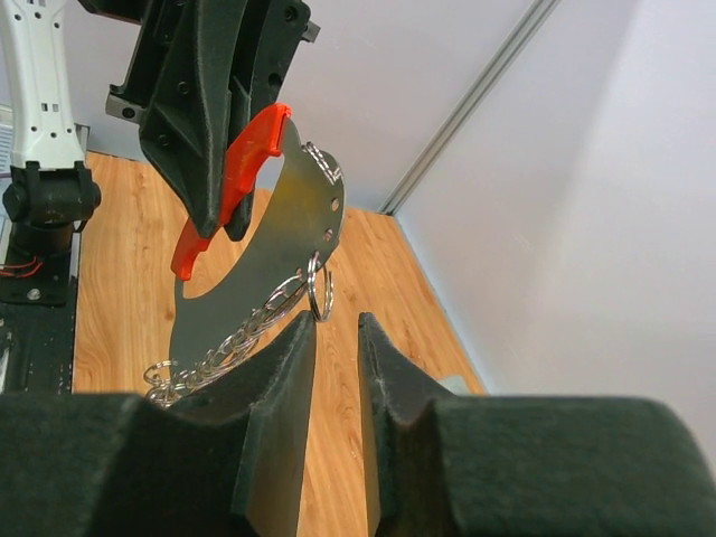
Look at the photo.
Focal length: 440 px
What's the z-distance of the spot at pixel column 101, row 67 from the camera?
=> The distance from the camera to the spot at pixel column 101, row 67 is 72.0 centimeters.
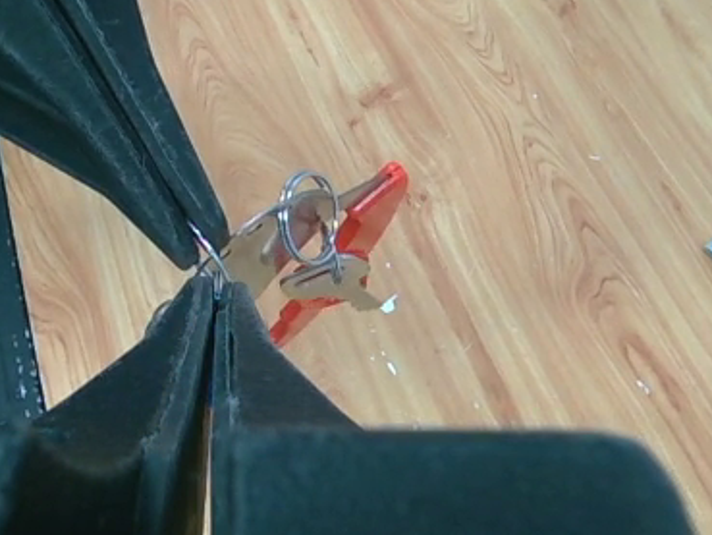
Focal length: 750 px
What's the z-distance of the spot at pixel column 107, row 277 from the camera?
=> The distance from the camera to the spot at pixel column 107, row 277 is 48.7 centimeters.
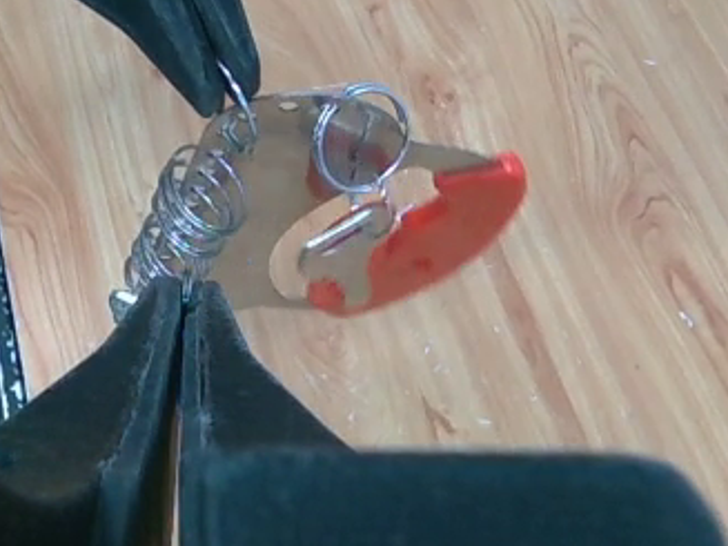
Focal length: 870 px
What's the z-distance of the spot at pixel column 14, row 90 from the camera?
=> The distance from the camera to the spot at pixel column 14, row 90 is 49.8 centimeters.
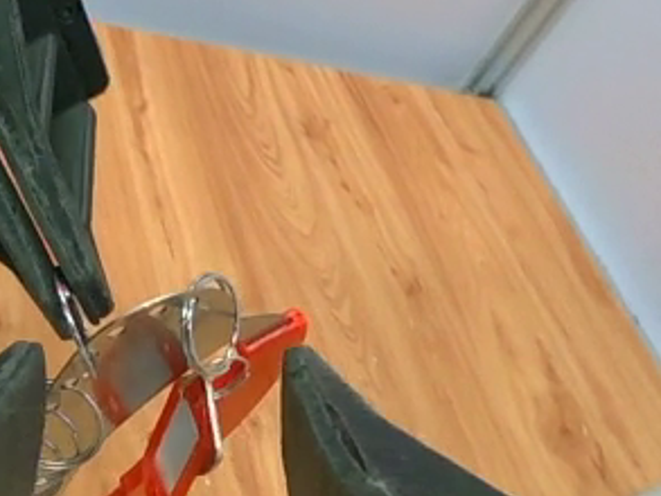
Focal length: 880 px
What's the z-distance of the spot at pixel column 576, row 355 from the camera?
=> The distance from the camera to the spot at pixel column 576, row 355 is 78.1 centimeters.
